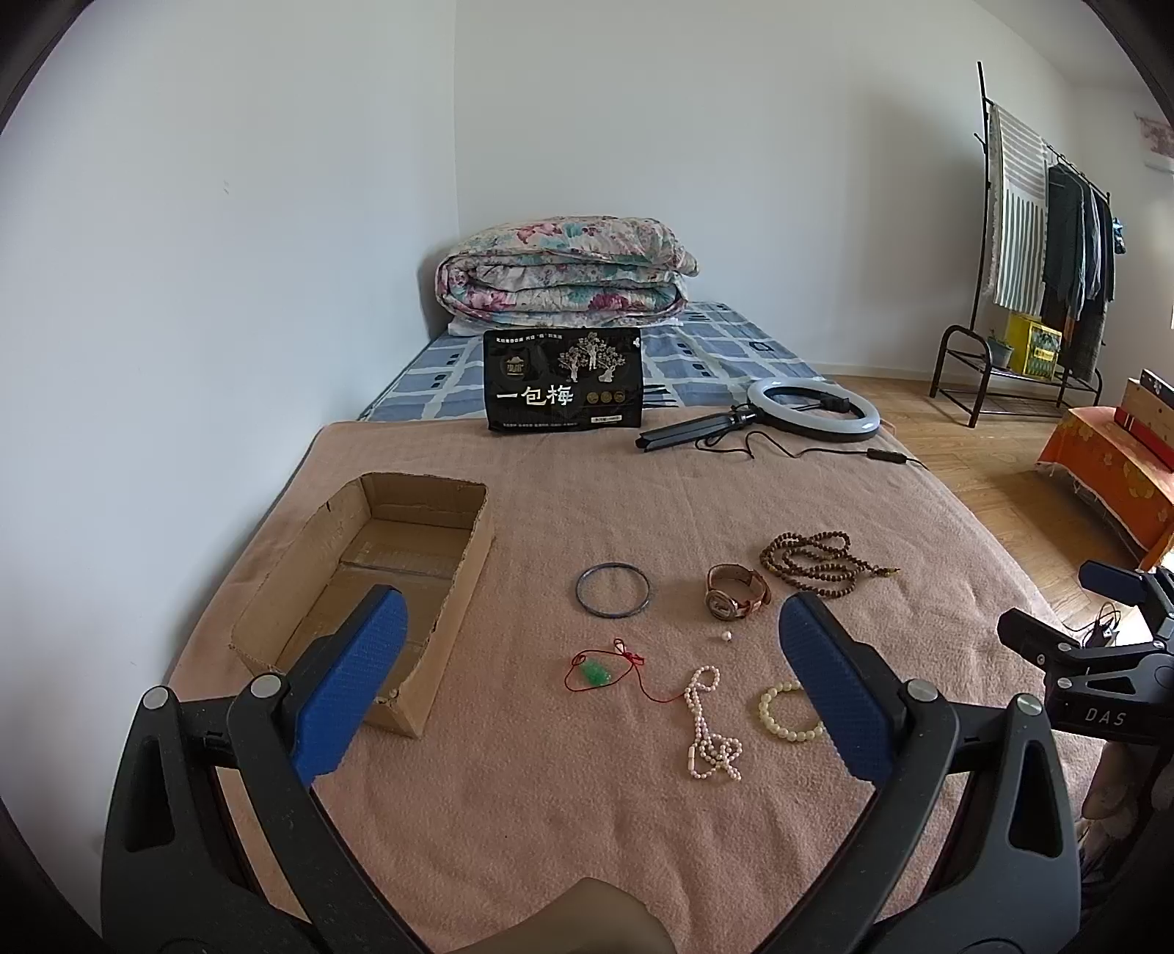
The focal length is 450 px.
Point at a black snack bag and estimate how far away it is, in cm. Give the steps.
Position in the image: (548, 379)
Opposite edges: (484, 379), (642, 379)
Size in pixels = 642 - 484 = 158 px
True size ~ 23.3 cm
Depth = focal length * true size / size in pixels = 450 * 23.3 / 158 = 66.4 cm
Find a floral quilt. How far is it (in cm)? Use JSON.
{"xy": [585, 269], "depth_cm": 118.7}
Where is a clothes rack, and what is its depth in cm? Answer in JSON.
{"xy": [968, 359], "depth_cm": 144.3}
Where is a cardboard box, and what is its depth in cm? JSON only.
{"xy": [417, 534], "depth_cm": 46.5}
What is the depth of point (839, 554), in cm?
41.6
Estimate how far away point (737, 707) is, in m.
0.292
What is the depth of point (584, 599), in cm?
39.8
